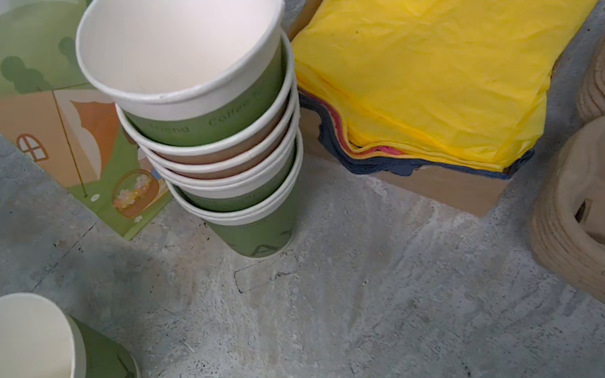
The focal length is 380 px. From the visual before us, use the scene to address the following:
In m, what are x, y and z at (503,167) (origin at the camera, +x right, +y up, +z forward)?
(0.136, 0.013, 0.282)

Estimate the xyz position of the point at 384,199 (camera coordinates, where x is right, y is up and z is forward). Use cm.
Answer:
(7.0, -0.9, 34.2)

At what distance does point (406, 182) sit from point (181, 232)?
202mm

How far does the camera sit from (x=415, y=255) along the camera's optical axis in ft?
1.047

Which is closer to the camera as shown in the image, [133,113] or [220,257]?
[133,113]

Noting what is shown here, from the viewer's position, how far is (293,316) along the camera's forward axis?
300 mm

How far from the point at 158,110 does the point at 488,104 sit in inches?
10.53

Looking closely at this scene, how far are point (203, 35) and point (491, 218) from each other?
0.865ft

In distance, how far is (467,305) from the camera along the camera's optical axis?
0.300 metres

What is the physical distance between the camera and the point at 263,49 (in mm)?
147

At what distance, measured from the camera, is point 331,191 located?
0.349 meters

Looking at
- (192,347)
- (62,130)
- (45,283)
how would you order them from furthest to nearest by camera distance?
(45,283)
(192,347)
(62,130)

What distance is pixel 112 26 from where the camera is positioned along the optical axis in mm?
168

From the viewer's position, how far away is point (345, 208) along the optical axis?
34.0 centimetres

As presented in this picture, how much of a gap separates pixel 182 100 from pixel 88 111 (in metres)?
0.140

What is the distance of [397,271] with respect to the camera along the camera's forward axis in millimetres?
314

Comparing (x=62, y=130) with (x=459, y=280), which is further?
(x=459, y=280)

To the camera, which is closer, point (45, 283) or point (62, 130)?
point (62, 130)

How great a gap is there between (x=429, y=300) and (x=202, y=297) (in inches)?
7.11

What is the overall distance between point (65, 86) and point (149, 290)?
17.0 centimetres

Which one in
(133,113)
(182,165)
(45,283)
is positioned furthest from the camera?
(45,283)

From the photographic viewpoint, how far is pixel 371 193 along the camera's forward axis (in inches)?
13.61

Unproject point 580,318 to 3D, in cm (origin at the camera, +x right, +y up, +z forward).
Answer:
(19.7, -8.8, 29.4)
